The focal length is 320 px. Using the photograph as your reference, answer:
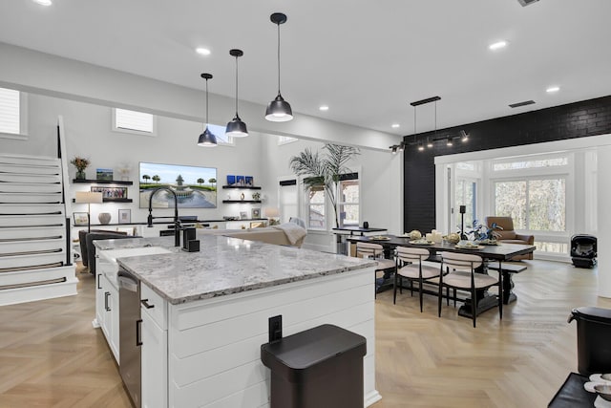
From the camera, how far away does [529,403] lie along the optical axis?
2051 mm

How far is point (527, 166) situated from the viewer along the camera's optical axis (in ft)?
25.5

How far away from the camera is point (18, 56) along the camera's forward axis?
3188 mm

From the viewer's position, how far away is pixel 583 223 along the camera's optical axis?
22.4ft

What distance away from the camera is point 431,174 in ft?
21.7

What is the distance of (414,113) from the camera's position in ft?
17.8

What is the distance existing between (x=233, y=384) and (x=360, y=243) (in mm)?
3360

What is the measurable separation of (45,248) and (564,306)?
23.0ft

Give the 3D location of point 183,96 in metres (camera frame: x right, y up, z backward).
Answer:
(-1.61, 1.41, -4.24)

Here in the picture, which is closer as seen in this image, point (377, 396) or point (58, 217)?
point (377, 396)

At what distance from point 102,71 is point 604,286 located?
6.93 meters

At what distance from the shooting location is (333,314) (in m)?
1.83

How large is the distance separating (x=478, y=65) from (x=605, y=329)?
2.89m

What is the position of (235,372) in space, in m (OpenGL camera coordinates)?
(-0.32, -0.76, -1.46)

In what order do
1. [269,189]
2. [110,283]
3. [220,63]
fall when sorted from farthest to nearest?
[269,189], [220,63], [110,283]

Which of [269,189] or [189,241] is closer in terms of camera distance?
[189,241]

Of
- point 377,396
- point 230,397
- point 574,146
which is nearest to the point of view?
point 230,397

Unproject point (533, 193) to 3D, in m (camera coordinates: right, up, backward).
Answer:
(5.48, 0.25, -7.73)

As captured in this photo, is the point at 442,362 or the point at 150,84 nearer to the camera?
the point at 442,362

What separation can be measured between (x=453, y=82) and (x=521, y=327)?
2.94m

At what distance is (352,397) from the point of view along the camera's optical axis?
149 centimetres

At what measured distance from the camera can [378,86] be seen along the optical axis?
4234 millimetres

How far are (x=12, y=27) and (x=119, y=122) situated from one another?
5.65 meters
